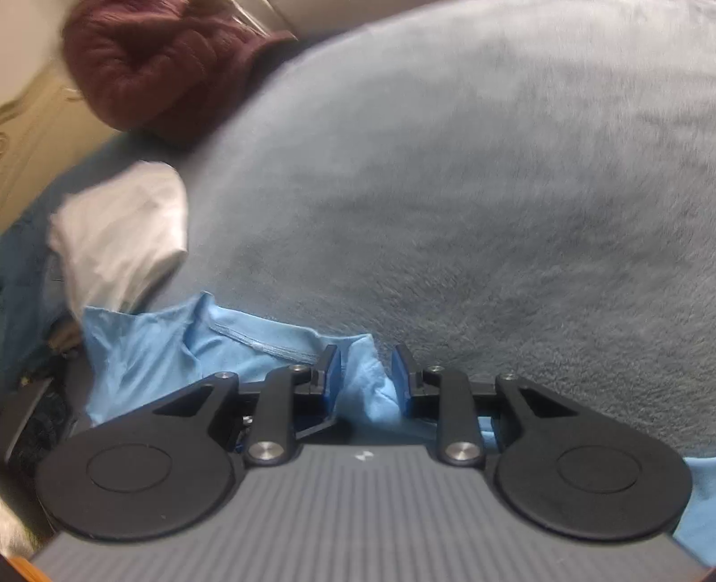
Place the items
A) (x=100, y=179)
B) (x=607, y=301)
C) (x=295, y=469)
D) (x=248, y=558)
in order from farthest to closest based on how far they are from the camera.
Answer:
(x=100, y=179)
(x=607, y=301)
(x=295, y=469)
(x=248, y=558)

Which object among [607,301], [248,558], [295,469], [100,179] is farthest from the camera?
[100,179]

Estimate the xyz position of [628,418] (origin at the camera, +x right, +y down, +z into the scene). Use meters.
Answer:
(0.108, 0.049, 0.098)

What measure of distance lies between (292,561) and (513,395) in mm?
65

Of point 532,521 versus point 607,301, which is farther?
point 607,301

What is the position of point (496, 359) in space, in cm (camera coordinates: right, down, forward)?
(6.1, 2.8, 14.2)

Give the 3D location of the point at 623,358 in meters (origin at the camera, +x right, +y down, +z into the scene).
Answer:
(0.109, 0.025, 0.108)

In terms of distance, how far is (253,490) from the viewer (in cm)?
4.8

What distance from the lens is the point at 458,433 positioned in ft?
0.215

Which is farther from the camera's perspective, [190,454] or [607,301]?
[607,301]

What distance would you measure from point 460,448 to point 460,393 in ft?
0.082

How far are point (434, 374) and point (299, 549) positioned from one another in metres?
0.069

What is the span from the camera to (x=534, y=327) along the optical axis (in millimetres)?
138

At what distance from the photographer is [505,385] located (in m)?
0.084

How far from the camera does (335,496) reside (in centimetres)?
4.9

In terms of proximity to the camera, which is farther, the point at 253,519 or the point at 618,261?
the point at 618,261

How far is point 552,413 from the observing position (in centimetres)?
7.0

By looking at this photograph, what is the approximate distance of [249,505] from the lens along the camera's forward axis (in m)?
0.044

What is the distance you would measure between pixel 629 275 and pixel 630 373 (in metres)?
0.046

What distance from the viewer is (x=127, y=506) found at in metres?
0.039

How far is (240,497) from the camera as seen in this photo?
46mm

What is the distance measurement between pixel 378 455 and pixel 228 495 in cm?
3.0
